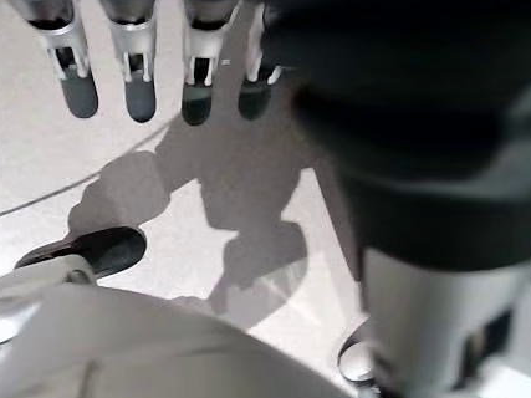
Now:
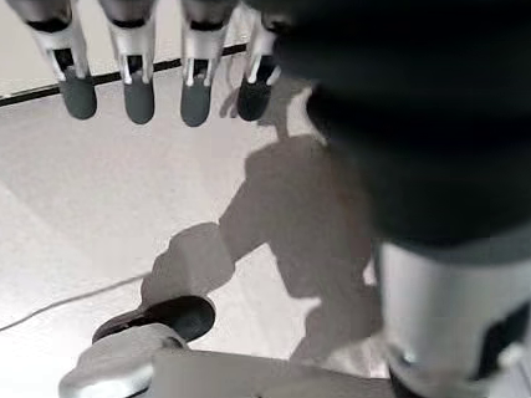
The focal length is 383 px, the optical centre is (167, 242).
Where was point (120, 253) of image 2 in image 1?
[41, 182]
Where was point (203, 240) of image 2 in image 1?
[136, 170]
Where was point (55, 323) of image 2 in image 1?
out of view
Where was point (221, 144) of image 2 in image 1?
[152, 61]
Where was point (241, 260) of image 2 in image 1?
[177, 191]
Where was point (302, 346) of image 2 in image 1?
[231, 275]
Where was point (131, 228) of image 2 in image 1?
[53, 154]
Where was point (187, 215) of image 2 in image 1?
[115, 142]
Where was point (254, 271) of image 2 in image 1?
[188, 202]
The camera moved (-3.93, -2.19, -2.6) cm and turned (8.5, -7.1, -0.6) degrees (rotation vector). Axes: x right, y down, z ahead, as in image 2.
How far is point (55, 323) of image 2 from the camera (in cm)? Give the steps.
Match in image 1: out of view, so can't triangulate
Estimated depth ~ 65.5 cm
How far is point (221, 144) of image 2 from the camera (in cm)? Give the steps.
Match in image 1: (152, 61)
Lens distortion: small
Without the rotation = (152, 61) rotated by (-8.5, 7.1, 0.6) degrees = (201, 126)
Parallax in x = 201 - 221 = -20 px
Pixels from centre = 201 - 167 = 34 px
Depth = (focal length * move right - pixels from centre * move ahead) / parallax = (383 * (-3.93) - 34 * (-2.6)) / (-20) = (-1505.19 - (-88.4)) / (-20) = -1416.79 / (-20) = 70.8 cm
